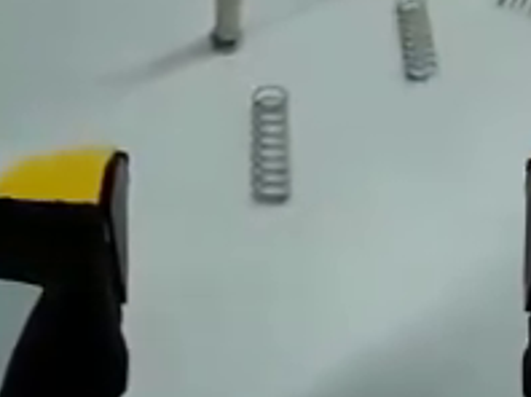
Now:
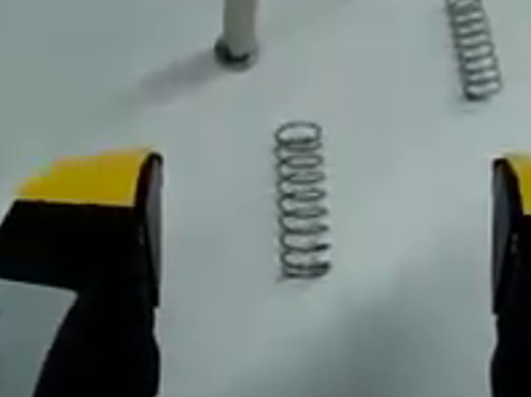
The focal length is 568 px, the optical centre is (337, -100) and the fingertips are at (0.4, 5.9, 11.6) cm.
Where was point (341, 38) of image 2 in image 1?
[309, 31]
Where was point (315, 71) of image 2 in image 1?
[286, 54]
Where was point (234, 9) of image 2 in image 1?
[223, 4]
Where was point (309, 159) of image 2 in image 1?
[279, 116]
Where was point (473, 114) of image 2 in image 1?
[415, 90]
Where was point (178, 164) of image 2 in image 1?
[148, 153]
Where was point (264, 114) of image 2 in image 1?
[244, 85]
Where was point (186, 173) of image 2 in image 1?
[175, 140]
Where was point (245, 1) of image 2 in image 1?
out of view
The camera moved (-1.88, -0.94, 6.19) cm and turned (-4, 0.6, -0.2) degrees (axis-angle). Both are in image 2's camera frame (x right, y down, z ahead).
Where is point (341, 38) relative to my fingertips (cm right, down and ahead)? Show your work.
In image 1: (309, 31)
Lens distortion: small
With the camera's turn undone = (309, 31) rotated by (4, -0.6, 0.2) degrees = (303, -10)
Parallax in y = -10 - 38 = -48 px
Pixels from centre = -10 - (-100) = 90 px
Depth = (focal length * move down - pixels from centre * move ahead) / parallax = (568 * (-0.94) - 90 * 6.19) / (-48) = (-533.92 - 557.1) / (-48) = -1091.02 / (-48) = 22.7 cm
Right of the camera: about 0.2 cm
Down from the camera: about 5.7 cm
From the fingertips = (right, down, depth) - fingertips = (0.2, 5.7, 22.7) - (0.4, 5.9, 11.6) = (-0.2, -0.2, 11.1) cm
Between the fingers? no
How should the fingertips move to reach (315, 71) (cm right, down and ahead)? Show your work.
In image 1: (286, 54)
Lens distortion: small
With the camera's turn undone = (286, 54) rotated by (4, -0.6, 0.2) degrees = (280, 12)
Parallax in y = 12 - 71 = -59 px
Pixels from centre = 12 - (-100) = 112 px
Depth = (focal length * move down - pixels from centre * move ahead) / parallax = (568 * (-0.94) - 112 * 6.19) / (-59) = (-533.92 - 693.28) / (-59) = -1227.2 / (-59) = 20.8 cm
Right of the camera: about -0.8 cm
Down from the camera: about 6.5 cm
From the fingertips = (right, down, depth) - fingertips = (-0.8, 6.5, 20.8) - (0.4, 5.9, 11.6) = (-1.2, 0.6, 9.2) cm
Between the fingers? no
